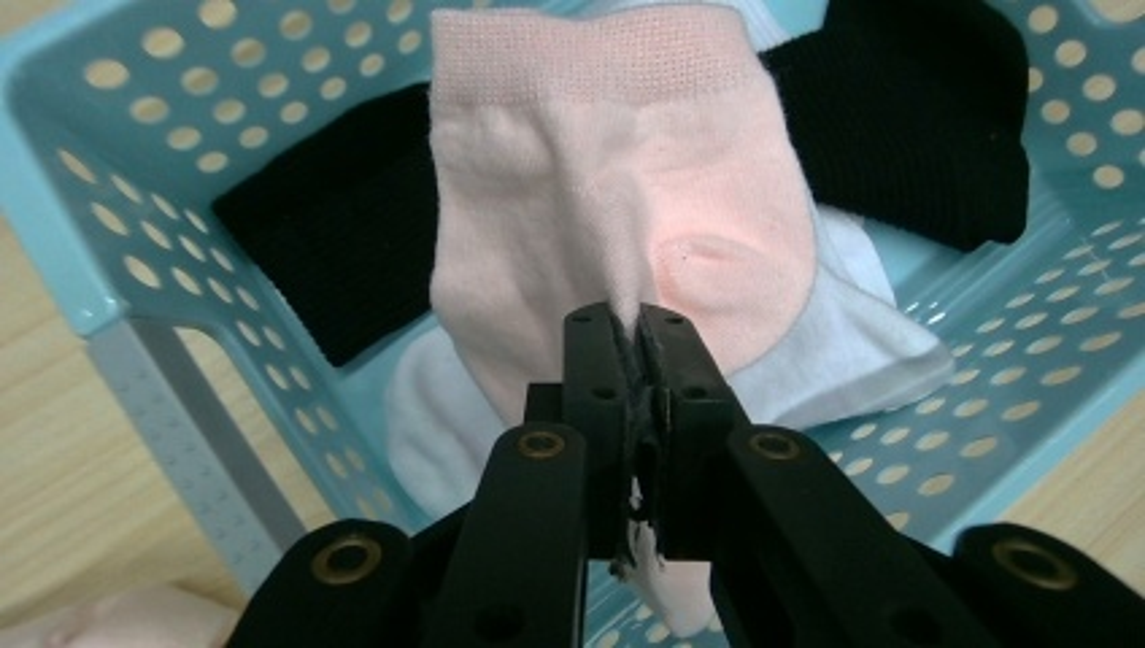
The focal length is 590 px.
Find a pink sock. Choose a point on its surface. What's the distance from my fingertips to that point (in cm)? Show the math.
Where the fingertips would meet: at (622, 363), depth ≈ 11.4 cm
Pink sock: at (622, 184), depth ≈ 12.3 cm
Ahead = object depth − fingertip depth = 12.3 − 11.4 = 0.9 cm
Right of the fingertips ≈ 0.1 cm
Down from the fingertips ≈ -3.7 cm
Straight-line distance = √(ahead² + right² + down²) = √(0.9² + 0.1² + (-3.7)²) = 3.8 cm
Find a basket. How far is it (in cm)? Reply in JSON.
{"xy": [166, 93], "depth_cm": 15.5}
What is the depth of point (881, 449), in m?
0.173
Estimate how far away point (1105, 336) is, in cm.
15.2
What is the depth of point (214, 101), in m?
0.167
